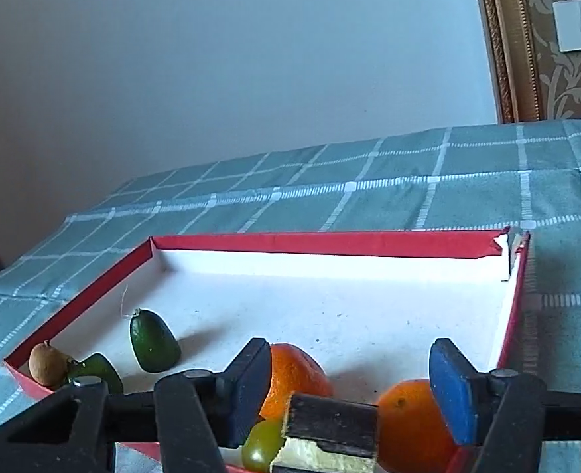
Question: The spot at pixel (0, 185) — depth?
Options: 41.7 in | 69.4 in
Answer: 41.7 in

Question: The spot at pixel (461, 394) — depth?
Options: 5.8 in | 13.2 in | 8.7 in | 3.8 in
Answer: 3.8 in

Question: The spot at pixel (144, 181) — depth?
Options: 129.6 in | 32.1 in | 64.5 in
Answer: 32.1 in

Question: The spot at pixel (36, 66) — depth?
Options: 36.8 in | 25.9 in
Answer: 36.8 in

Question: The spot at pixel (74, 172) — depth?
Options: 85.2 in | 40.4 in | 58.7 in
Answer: 40.4 in

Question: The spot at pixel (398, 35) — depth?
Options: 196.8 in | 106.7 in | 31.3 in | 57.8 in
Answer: 31.3 in

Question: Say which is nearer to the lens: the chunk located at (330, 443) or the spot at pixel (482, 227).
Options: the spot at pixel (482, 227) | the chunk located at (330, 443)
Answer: the chunk located at (330, 443)

